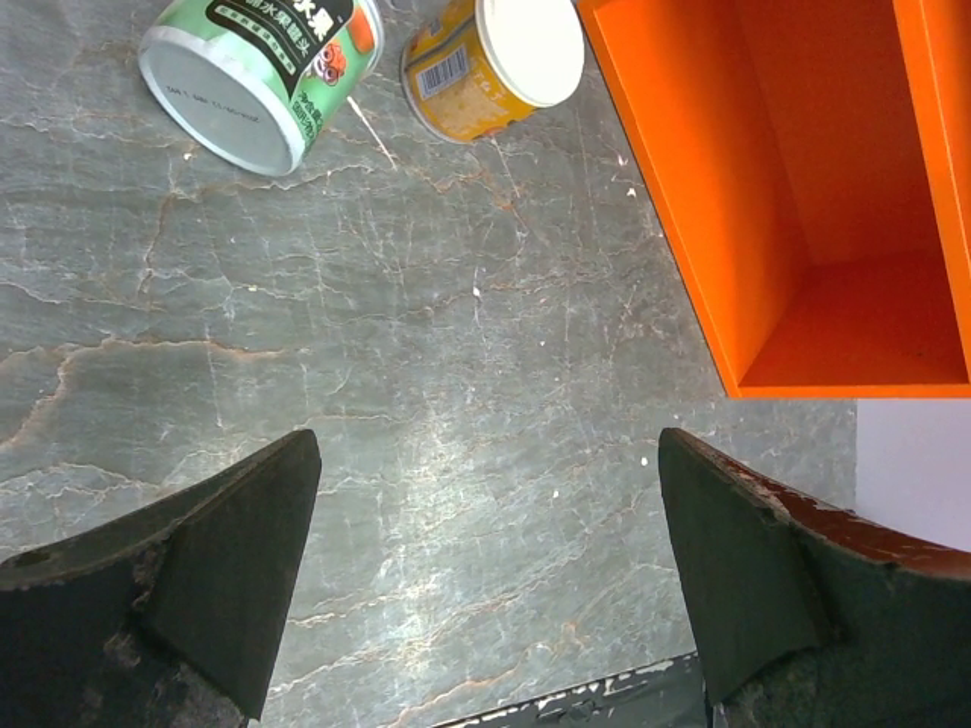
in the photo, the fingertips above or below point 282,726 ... above
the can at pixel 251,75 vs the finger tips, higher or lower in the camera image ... higher
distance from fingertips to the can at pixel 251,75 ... 5.9 inches
